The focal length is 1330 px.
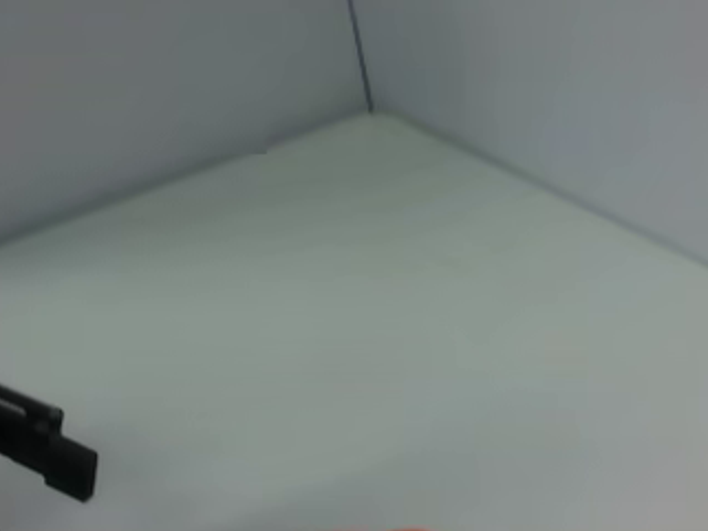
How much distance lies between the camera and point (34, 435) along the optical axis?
0.480 m

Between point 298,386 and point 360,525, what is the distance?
0.122 meters

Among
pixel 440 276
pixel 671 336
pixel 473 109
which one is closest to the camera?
pixel 671 336

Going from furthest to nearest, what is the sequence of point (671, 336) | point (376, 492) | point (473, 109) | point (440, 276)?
point (473, 109) → point (440, 276) → point (671, 336) → point (376, 492)

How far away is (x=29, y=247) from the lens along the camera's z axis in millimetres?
889

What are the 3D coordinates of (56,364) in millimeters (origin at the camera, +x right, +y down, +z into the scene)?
(-167, 56, 740)

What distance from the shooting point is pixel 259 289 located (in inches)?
30.57

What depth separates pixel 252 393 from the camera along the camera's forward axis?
67.7 centimetres

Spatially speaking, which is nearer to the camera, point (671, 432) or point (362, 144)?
point (671, 432)

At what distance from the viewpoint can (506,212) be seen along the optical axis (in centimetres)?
80.5

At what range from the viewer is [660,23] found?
0.656m

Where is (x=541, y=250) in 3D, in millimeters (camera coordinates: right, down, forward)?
(105, -9, 757)

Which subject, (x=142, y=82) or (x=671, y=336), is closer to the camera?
(x=671, y=336)

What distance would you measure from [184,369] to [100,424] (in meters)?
0.058

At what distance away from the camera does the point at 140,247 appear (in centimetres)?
86.0

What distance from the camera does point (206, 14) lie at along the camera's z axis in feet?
3.025

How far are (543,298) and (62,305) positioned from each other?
0.293 m

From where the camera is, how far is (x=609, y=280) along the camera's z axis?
0.712m

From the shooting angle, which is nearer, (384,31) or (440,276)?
(440,276)

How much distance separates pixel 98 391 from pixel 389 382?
0.526ft

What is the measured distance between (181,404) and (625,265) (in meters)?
0.248

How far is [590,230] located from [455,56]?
16.3 centimetres

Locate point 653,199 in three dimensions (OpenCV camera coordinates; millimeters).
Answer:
(159, -35, 722)
